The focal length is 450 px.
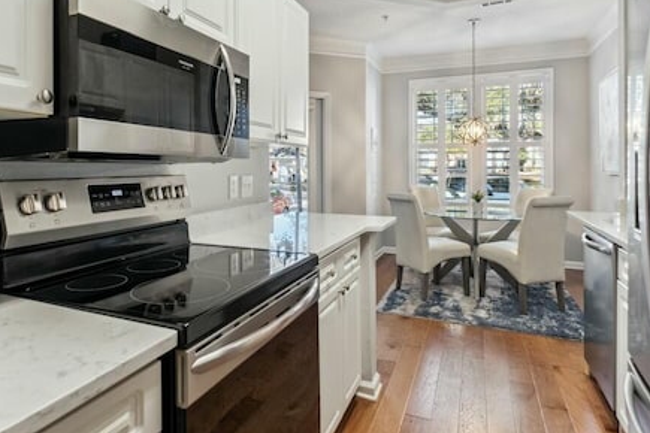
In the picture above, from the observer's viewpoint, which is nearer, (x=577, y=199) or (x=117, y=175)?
(x=117, y=175)

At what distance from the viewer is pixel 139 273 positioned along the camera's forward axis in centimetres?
130

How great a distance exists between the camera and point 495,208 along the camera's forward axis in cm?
596

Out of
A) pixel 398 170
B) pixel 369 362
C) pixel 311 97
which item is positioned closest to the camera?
pixel 369 362

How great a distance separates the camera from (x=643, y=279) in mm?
1247

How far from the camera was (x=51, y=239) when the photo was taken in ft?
4.00

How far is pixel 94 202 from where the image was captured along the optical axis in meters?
1.33

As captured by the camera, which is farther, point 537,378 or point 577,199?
point 577,199

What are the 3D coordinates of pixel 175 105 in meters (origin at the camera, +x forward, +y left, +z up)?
(1.29, 0.45, 0.34)

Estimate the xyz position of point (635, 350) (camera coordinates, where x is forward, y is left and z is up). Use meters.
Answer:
(1.37, -0.85, -0.36)

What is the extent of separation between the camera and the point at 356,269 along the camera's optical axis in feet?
7.25

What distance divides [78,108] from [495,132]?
18.8ft

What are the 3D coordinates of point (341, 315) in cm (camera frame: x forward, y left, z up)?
(201, -6, -43)

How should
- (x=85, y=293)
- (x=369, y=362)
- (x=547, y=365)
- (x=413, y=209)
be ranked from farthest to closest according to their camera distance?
(x=413, y=209), (x=547, y=365), (x=369, y=362), (x=85, y=293)

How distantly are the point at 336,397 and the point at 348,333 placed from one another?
0.27 metres

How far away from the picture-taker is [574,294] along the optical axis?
14.7 ft

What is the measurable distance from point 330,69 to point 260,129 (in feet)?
11.7

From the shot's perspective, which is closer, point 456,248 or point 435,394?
point 435,394

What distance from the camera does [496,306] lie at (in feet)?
13.2

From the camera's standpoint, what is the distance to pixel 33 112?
0.95 meters

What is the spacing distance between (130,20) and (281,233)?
3.80 ft

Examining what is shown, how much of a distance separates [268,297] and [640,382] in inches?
40.0

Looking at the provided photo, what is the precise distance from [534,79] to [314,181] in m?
3.00
